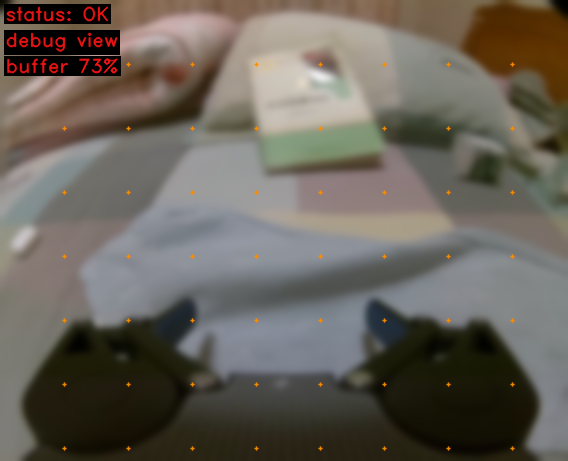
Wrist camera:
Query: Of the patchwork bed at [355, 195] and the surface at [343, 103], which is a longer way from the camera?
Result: The surface at [343, 103]
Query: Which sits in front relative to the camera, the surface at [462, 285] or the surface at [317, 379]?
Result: The surface at [317, 379]
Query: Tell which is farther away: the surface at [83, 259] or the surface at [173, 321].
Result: The surface at [83, 259]
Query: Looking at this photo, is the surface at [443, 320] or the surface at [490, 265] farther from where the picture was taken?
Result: The surface at [490, 265]
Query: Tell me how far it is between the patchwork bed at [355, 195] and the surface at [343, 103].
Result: Around 15.7 centimetres
